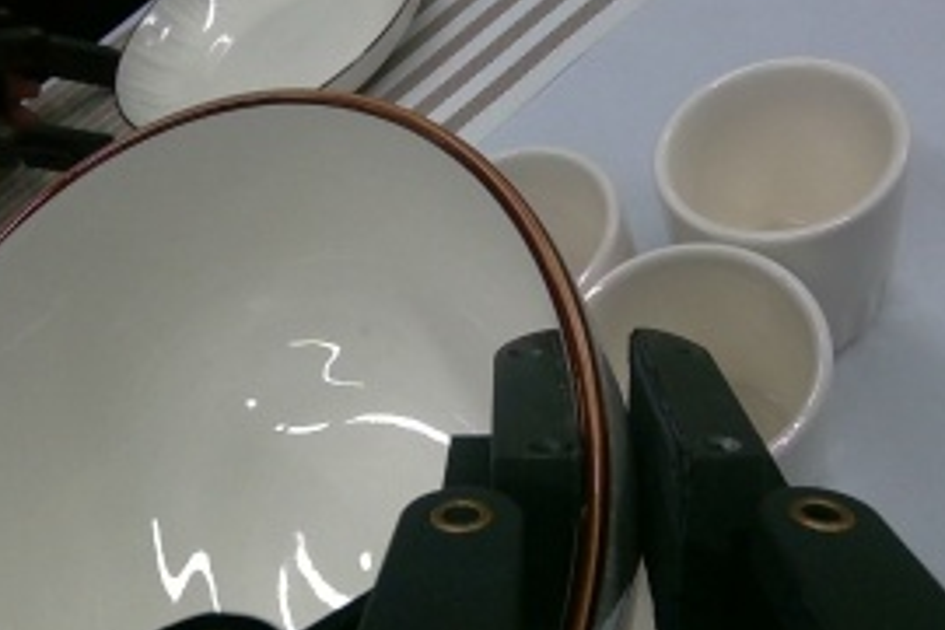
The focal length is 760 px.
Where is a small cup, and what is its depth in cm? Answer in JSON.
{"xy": [778, 152], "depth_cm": 22.9}
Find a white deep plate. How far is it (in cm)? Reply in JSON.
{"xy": [285, 12], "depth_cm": 43.4}
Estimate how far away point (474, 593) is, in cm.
6.1
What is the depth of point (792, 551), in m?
0.07
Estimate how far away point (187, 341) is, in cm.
17.8
